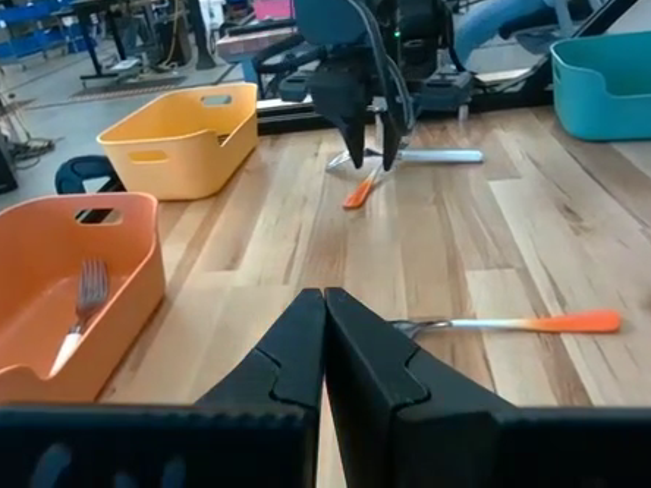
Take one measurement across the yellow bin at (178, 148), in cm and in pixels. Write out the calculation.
Real size ≈ 19.0 cm
Edges: (105, 152), (257, 136)
Size in pixels = √((257 - 105)² + (152 - 136)²) = 153 px
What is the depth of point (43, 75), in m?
5.472
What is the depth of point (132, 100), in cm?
457.2
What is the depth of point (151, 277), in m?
0.350
